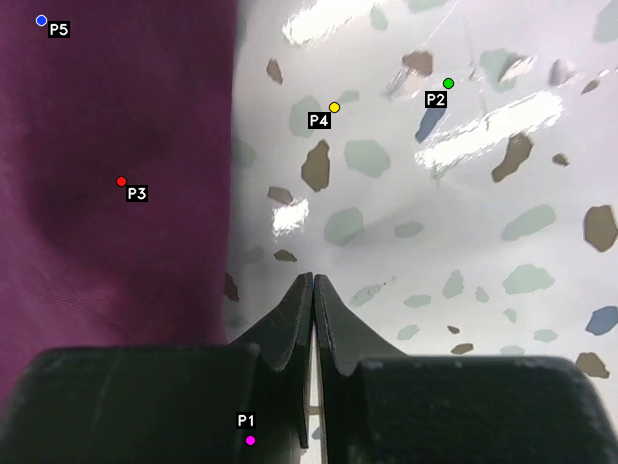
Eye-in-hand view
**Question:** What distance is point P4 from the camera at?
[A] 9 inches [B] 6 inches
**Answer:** [B]

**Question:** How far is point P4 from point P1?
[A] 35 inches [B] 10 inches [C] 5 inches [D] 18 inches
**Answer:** [C]

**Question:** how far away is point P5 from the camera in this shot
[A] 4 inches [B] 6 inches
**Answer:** [A]

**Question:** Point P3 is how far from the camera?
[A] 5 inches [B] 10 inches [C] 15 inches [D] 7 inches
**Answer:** [A]

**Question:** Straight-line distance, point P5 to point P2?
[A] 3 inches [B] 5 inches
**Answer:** [B]

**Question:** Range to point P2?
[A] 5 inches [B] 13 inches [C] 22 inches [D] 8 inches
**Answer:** [A]

